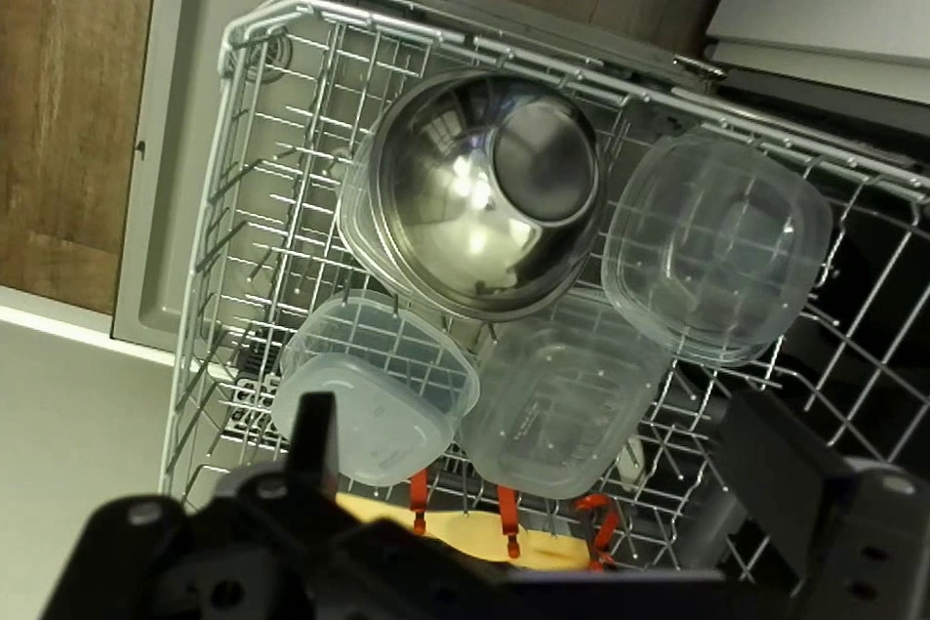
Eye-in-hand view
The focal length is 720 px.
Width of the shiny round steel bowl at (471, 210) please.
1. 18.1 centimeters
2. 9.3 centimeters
1
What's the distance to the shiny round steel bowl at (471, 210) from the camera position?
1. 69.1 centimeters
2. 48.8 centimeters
2
